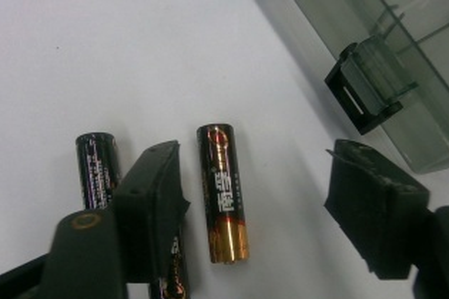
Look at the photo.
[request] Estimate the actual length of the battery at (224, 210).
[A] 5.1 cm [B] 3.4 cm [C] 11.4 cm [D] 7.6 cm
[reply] A
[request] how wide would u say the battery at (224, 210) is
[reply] 1.3 cm
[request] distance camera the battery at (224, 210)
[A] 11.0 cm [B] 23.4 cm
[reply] A
